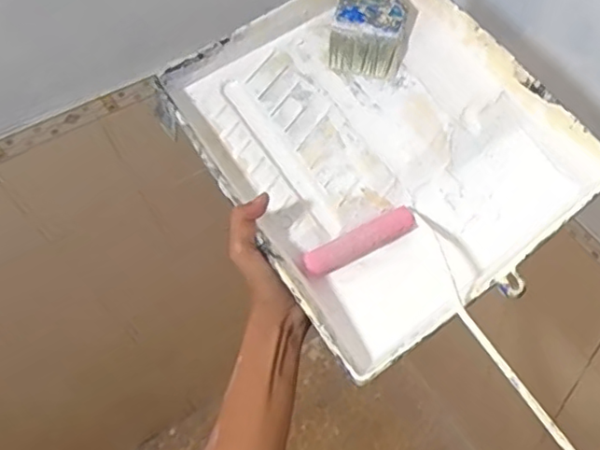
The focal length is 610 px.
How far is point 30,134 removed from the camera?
3.725ft

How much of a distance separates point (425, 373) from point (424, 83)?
5.625 feet

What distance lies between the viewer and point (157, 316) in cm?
144.0

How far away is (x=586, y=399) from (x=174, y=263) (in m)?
0.95

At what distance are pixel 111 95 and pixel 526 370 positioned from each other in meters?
1.03

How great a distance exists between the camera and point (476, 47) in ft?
1.94

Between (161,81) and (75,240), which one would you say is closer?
(161,81)

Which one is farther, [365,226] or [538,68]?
[538,68]

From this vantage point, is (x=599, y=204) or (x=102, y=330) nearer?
(x=599, y=204)

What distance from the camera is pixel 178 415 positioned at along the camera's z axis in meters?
1.51

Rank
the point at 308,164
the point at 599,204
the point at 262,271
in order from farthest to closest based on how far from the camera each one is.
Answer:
the point at 599,204
the point at 308,164
the point at 262,271

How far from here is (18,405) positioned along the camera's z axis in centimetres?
139.7

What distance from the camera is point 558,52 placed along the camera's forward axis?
2.454ft

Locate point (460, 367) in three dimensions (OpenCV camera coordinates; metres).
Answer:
(0.560, 0.487, 2.116)

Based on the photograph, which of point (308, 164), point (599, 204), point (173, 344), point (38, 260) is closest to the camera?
point (308, 164)

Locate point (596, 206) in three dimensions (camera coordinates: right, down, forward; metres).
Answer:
(0.449, -0.026, 0.870)

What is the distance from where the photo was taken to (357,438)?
2.17 meters

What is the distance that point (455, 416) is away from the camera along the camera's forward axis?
6.902ft

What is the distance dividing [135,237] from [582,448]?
3.482ft

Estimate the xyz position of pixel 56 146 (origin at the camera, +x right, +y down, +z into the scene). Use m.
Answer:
(-0.436, -0.149, 1.172)

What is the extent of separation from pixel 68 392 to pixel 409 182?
110.0 centimetres

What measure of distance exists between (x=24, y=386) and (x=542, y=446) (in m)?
1.53

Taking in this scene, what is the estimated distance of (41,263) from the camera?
4.265 ft
